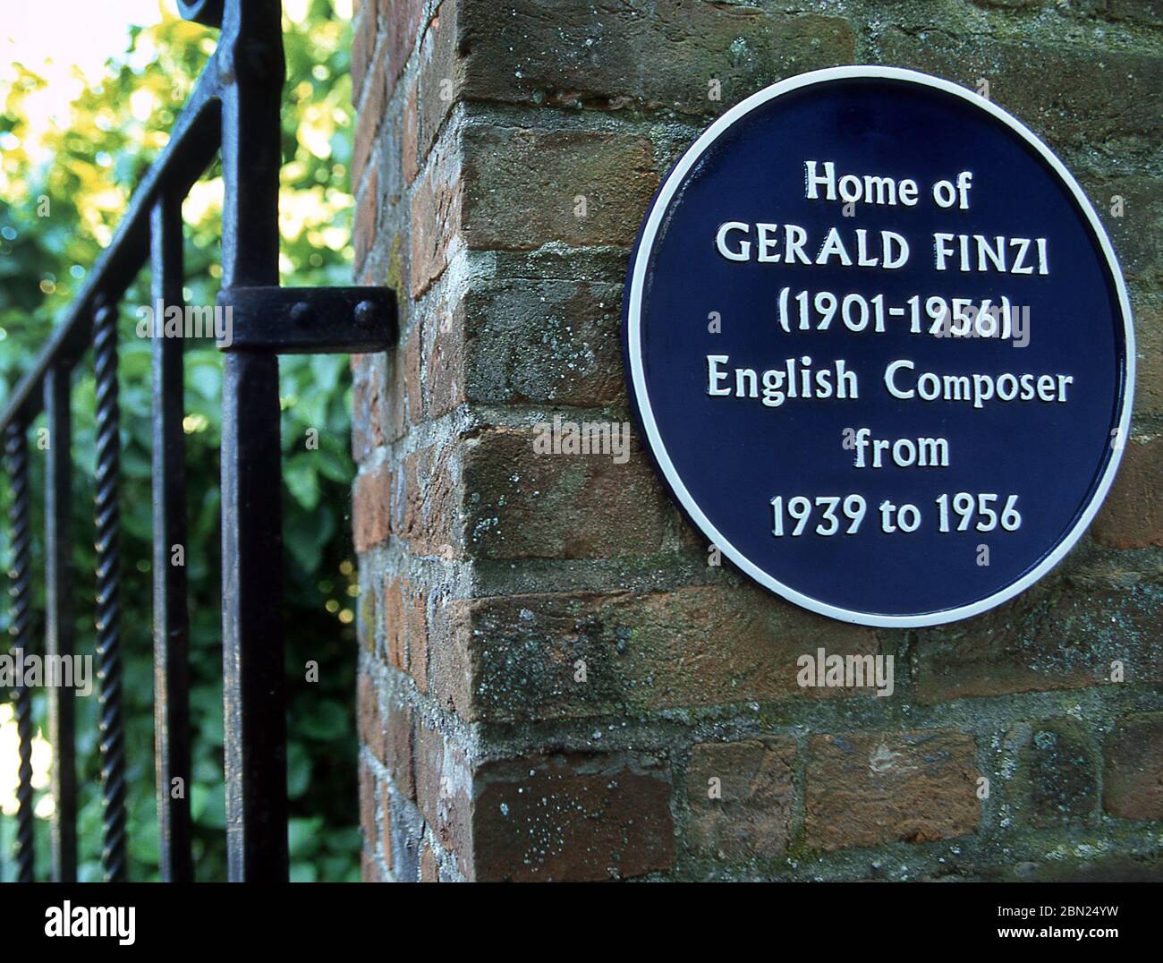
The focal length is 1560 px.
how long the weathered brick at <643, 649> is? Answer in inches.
8.2 in
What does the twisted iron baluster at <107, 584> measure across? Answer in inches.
0.5 in
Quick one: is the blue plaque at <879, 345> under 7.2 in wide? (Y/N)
N
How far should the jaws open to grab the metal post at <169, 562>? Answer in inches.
0.7 in
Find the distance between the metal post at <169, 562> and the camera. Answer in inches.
36.5 in
